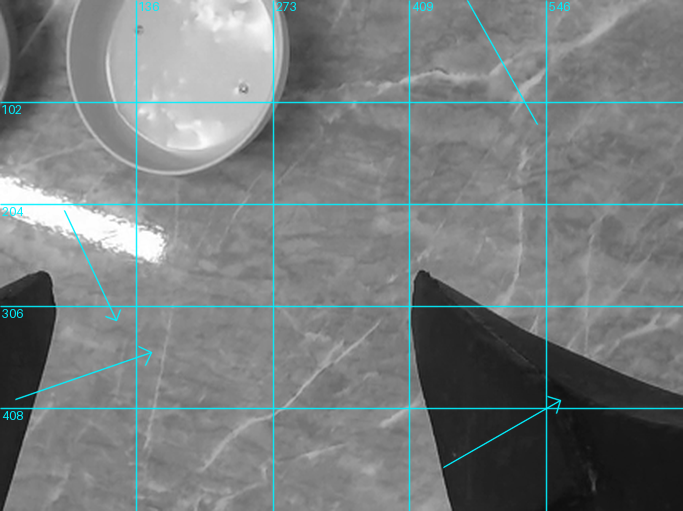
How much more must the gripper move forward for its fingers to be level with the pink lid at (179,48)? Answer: 17.9 cm
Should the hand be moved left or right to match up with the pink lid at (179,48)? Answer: Left
